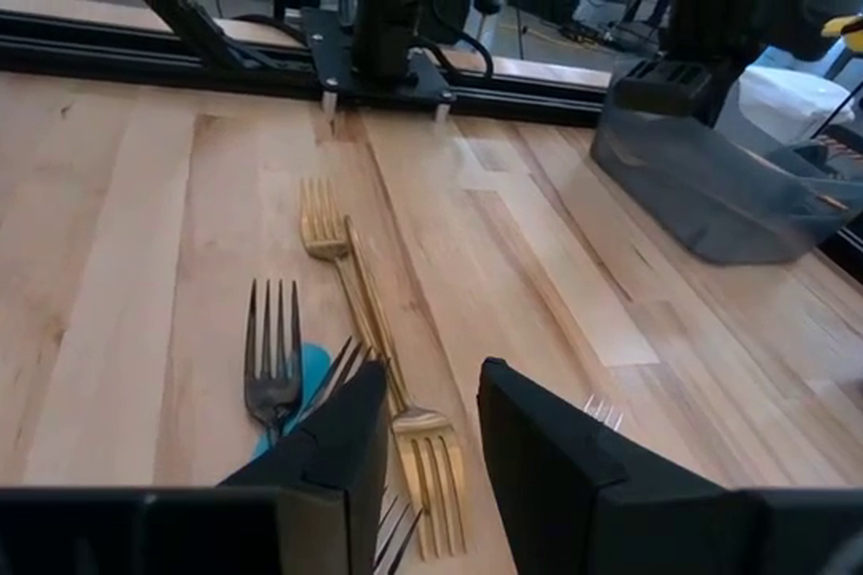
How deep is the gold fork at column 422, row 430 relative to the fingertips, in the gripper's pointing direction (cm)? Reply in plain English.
Moving straight along its axis, the tool tip reaches the level of the gold fork at column 422, row 430 after 9.0 cm.
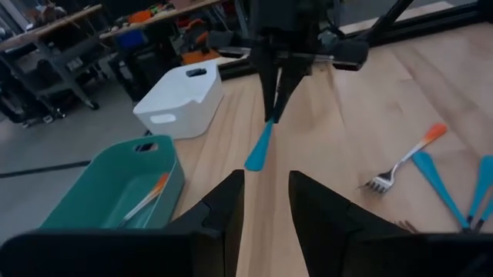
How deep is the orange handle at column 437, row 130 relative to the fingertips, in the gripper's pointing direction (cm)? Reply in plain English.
Moving straight along its axis, the tool tip reaches the level of the orange handle at column 437, row 130 after 23.2 cm.
